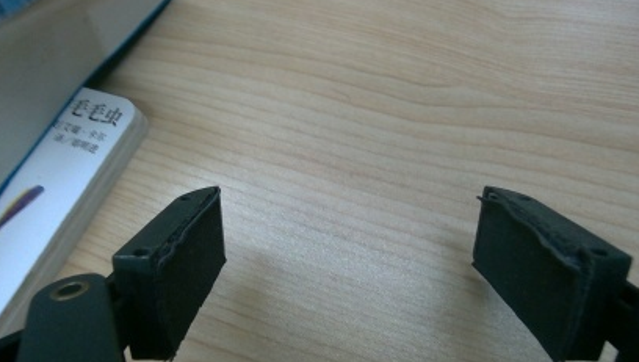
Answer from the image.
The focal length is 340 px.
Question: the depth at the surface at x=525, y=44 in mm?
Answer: 146 millimeters

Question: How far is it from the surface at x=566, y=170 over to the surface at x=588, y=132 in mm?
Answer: 20 millimeters

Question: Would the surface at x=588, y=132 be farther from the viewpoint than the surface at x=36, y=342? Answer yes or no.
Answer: yes

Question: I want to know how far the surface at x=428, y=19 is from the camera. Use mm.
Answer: 157 millimeters

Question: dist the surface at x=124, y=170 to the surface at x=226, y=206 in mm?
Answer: 47 millimeters

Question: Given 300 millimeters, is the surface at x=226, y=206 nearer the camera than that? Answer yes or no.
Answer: yes

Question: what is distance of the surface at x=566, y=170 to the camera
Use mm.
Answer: 120 millimeters

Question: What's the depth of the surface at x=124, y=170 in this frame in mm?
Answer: 136 millimeters

